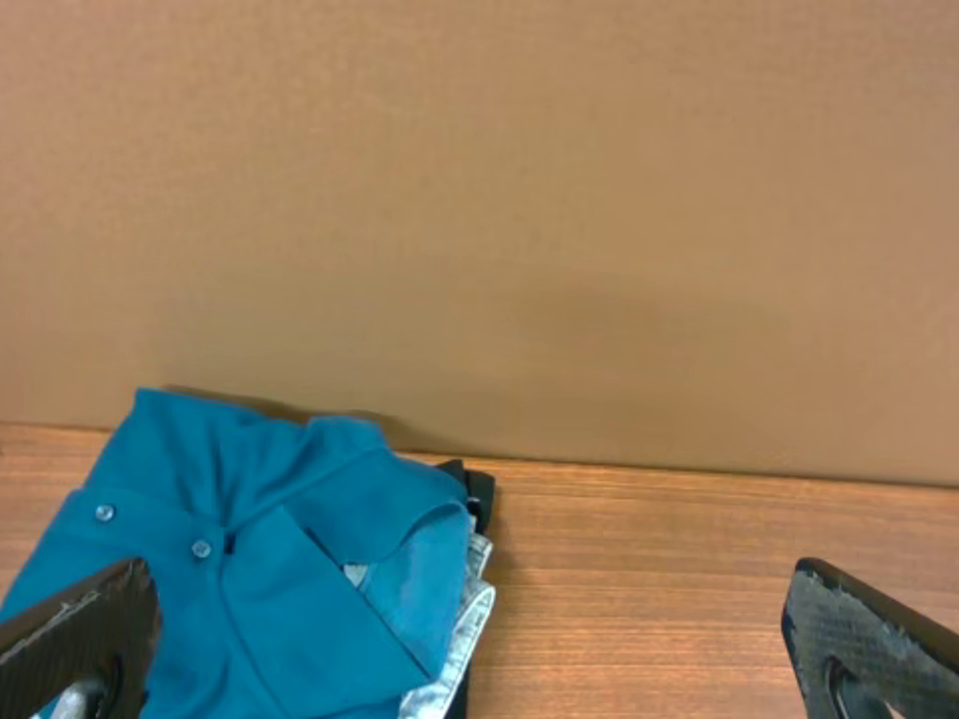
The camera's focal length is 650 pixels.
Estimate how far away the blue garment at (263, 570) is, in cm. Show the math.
Actual size ≈ 26.1 cm
Endpoints: (42, 539), (457, 598)
Apparent size = sqrt((457 - 42)^2 + (598 - 539)^2) = 419 px
Distance = focal length * actual size / apparent size = 650 * 26.1 / 419 = 40.5 cm
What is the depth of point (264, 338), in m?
0.465
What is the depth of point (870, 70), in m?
0.294
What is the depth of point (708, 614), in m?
0.505
